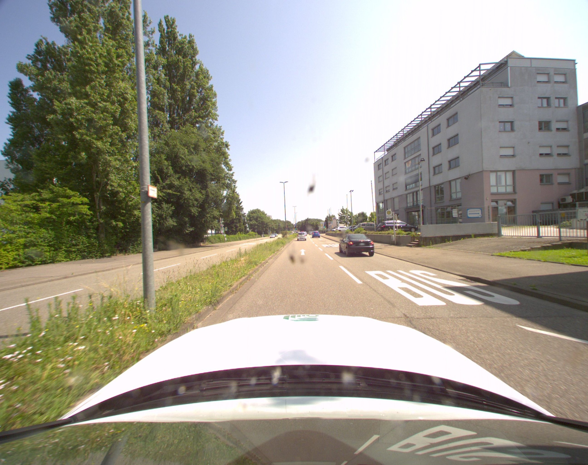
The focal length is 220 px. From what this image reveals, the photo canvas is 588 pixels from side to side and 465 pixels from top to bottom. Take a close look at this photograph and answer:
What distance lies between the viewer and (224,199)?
32.7m

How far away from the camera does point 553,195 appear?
2608cm

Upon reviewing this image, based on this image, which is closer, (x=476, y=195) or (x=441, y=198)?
(x=476, y=195)

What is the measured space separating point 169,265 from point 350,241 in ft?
34.5

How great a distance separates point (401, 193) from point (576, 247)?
111ft

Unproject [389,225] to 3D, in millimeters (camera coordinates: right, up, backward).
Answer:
(10593, 626, -25505)

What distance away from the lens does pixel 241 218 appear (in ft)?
259

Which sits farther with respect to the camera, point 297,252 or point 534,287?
point 297,252

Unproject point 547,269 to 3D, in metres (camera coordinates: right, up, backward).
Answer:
(7.73, -1.16, -6.81)

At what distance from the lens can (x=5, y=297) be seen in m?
6.65

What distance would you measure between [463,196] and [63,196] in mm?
39626

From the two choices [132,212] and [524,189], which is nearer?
[132,212]

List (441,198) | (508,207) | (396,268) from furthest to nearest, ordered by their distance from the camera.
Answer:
(441,198) → (508,207) → (396,268)

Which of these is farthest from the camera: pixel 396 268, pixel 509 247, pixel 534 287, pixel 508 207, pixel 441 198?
pixel 441 198

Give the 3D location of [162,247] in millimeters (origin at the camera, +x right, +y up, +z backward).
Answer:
(-15391, -1805, -25065)

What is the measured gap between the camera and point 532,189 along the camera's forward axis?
2586cm

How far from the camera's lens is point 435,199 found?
33454 millimetres

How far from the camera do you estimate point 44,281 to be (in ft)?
30.2

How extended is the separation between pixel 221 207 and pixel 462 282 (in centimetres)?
3145

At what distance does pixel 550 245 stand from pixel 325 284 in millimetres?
11985

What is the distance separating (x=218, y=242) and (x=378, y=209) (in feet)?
121

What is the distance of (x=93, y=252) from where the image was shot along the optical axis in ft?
55.3

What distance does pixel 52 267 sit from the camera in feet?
42.4
